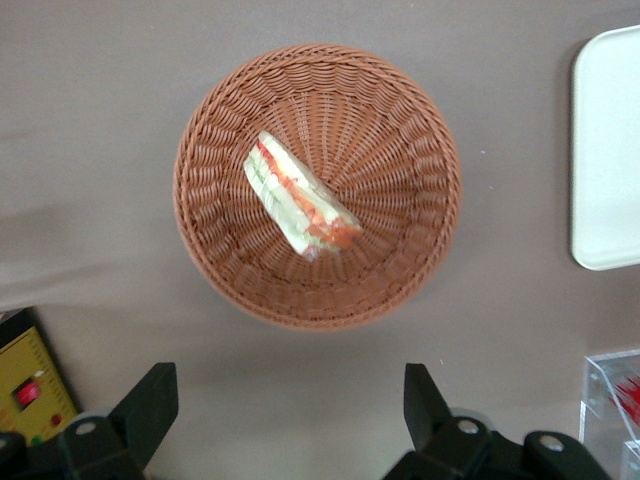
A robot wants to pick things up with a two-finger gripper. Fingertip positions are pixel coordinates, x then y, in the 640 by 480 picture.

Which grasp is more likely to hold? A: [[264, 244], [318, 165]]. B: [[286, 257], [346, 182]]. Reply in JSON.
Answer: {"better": "B", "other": "slips"}

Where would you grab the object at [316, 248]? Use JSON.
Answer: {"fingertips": [[277, 248], [336, 177]]}

